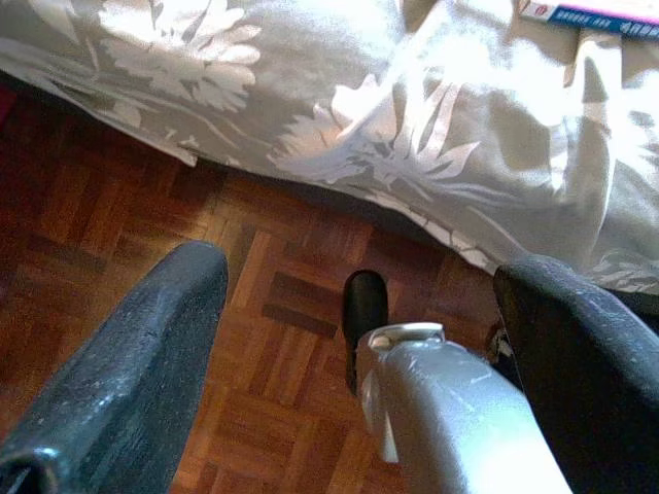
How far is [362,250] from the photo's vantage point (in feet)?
2.211

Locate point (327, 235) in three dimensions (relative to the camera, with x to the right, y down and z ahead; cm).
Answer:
(-1.5, -2.1, 67.1)

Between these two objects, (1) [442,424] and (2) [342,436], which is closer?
(1) [442,424]

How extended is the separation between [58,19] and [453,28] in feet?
0.792

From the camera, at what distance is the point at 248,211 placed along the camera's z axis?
2.177 ft

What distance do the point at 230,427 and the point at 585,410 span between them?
0.690 m

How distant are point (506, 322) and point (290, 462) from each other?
0.676 meters

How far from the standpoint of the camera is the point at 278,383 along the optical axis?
0.670 metres

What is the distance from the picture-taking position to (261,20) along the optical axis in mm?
235

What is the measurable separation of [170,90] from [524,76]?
23.1 centimetres

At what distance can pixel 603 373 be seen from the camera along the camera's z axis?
0.212ft

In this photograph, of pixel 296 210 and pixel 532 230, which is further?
pixel 296 210

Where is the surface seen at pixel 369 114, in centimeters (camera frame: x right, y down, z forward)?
(2.0, -8.3, 25.7)

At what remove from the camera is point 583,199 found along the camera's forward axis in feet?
0.889

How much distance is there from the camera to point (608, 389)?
0.064 metres

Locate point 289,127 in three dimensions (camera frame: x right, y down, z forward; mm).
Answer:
(-33, -84, 284)

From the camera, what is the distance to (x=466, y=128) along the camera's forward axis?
0.253 m

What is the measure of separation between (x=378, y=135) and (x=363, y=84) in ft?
0.111

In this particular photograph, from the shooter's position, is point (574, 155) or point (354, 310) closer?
point (574, 155)

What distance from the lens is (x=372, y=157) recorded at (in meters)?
0.298

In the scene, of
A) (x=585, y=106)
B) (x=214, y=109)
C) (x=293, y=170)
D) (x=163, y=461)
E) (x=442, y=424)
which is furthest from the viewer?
(x=293, y=170)

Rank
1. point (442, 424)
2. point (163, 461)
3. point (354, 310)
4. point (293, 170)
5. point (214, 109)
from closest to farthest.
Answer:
point (163, 461) → point (442, 424) → point (214, 109) → point (293, 170) → point (354, 310)

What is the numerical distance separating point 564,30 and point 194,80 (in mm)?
226
